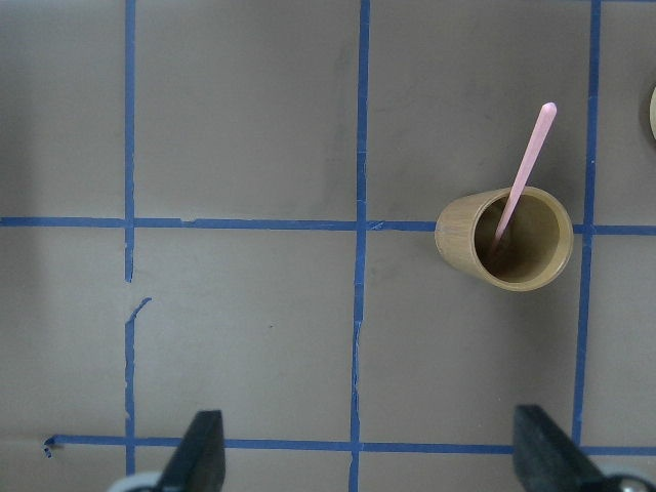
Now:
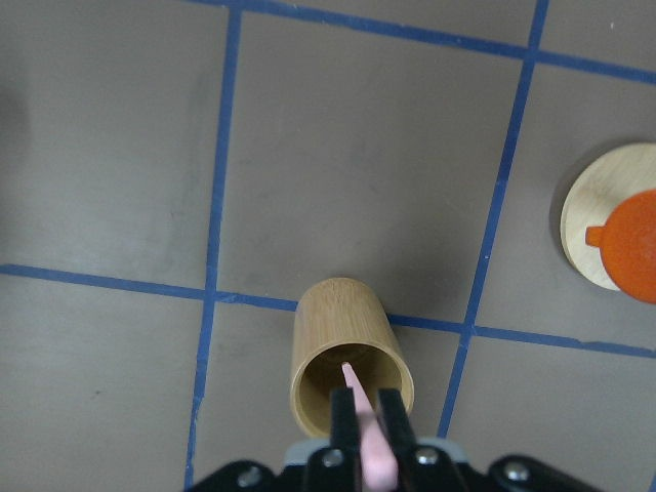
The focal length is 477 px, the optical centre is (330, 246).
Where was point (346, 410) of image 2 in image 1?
on the gripper
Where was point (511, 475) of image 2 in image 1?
on the gripper
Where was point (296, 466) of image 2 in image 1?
on the gripper
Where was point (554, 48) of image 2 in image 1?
out of view
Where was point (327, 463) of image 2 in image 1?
on the gripper
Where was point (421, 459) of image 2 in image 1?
on the gripper
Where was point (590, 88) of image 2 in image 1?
out of view
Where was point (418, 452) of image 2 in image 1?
on the gripper
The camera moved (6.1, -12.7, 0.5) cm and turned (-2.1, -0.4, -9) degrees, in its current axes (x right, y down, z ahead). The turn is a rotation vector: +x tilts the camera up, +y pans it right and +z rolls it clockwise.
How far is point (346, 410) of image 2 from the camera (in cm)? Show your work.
Match in image 1: it moves with the camera, so can't triangulate
Estimated depth ≈ 14.2 cm
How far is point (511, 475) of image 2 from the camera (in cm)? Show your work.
Match in image 1: it moves with the camera, so can't triangulate
Estimated depth ≈ 10.3 cm
